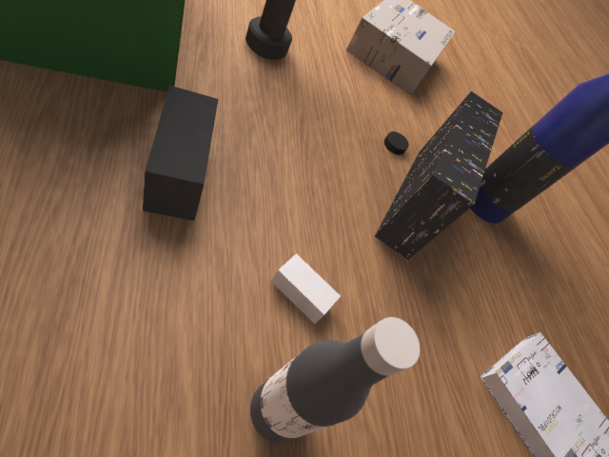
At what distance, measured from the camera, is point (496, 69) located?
3.456 ft

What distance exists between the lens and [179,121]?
1.549ft

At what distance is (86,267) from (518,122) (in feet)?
3.085

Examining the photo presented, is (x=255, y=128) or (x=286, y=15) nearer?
(x=255, y=128)

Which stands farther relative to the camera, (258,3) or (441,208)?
(258,3)

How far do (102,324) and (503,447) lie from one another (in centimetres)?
47.7

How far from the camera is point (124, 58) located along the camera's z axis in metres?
0.540

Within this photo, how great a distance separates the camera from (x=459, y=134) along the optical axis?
1.785 feet

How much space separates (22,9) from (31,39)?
1.50 inches

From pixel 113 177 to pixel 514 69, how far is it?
1074 mm

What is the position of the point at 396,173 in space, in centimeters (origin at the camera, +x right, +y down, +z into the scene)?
(15.6, -9.3, 68.2)

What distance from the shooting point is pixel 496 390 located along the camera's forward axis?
510 millimetres

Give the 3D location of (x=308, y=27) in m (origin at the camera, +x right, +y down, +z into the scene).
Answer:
(0.009, -0.417, 0.833)

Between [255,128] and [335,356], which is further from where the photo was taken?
[255,128]

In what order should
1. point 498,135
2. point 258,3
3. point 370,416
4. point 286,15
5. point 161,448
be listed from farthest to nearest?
point 498,135, point 258,3, point 286,15, point 370,416, point 161,448

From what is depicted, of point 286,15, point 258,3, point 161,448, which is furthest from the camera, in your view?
point 258,3

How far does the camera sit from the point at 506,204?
66.0cm

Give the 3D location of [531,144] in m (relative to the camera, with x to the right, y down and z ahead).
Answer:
(0.337, -0.125, 0.596)

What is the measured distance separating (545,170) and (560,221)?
0.810 feet

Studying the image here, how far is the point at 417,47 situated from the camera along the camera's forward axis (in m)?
0.794

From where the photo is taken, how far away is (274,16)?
0.675 metres

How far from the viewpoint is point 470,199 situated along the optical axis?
47.7 centimetres

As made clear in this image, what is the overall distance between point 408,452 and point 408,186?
34.5cm
